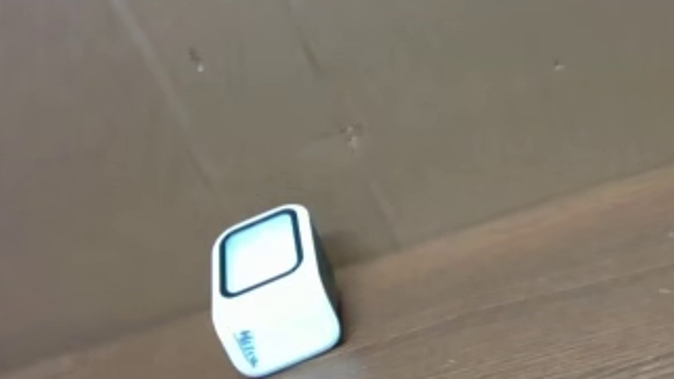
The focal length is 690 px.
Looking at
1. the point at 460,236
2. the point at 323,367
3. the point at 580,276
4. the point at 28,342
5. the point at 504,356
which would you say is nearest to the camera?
the point at 504,356

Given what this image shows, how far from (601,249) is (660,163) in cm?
13.6

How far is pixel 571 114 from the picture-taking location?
1.894 feet

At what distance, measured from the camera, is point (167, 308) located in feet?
2.490

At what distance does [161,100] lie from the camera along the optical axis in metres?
0.667

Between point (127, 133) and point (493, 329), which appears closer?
point (493, 329)

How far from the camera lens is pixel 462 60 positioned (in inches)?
23.01

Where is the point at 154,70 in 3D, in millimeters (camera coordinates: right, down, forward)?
(-159, -105, 657)

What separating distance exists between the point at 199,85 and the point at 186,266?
193mm

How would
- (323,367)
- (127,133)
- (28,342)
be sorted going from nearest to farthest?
(323,367), (127,133), (28,342)

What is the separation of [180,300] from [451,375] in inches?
15.58

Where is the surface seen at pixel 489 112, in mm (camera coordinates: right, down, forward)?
(135, -68, 595)

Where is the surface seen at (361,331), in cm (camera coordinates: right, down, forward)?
(2.1, 11.4, 54.4)

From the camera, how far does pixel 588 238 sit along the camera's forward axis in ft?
1.690

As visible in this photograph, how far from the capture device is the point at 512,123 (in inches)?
23.37

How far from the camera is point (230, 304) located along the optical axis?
21.41 inches

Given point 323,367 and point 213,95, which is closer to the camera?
point 323,367

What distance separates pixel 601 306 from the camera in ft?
1.401

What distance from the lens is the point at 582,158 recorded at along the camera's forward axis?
58.9 cm

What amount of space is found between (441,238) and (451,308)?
133 millimetres

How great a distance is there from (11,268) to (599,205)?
61.5cm

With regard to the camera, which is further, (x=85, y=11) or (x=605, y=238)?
(x=85, y=11)

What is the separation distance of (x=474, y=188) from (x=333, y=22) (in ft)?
0.628
